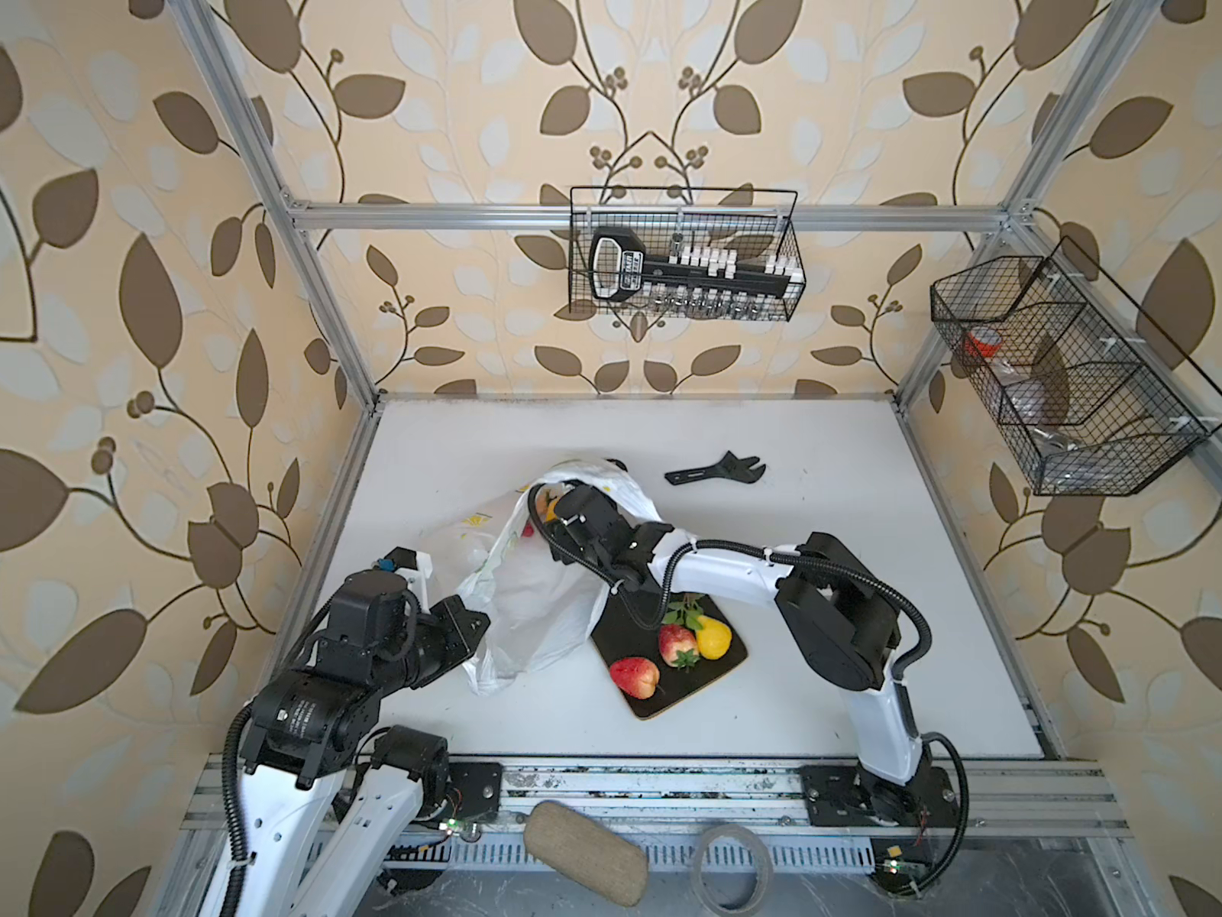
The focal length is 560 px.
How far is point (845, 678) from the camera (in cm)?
52.4
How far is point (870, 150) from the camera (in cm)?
87.0
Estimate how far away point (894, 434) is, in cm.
117.8
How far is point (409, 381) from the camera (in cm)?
124.6
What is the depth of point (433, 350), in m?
1.19
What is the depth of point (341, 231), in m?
0.98
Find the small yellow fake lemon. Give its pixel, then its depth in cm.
(716, 638), 83.8 cm
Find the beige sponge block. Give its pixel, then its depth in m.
(568, 840), 0.689 m
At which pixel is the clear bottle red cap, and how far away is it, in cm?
(1049, 442), 73.3 cm
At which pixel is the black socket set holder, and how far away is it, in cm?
(621, 264), 85.5 cm
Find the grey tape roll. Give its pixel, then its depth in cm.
(761, 854), 72.2 cm
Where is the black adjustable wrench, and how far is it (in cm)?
(747, 470), 109.5 cm
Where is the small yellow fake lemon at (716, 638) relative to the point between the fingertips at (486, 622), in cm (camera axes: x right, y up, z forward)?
31.3, -6.6, 14.2
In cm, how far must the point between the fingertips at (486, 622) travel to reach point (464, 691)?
8.7
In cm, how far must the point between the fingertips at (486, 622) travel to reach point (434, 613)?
10.6
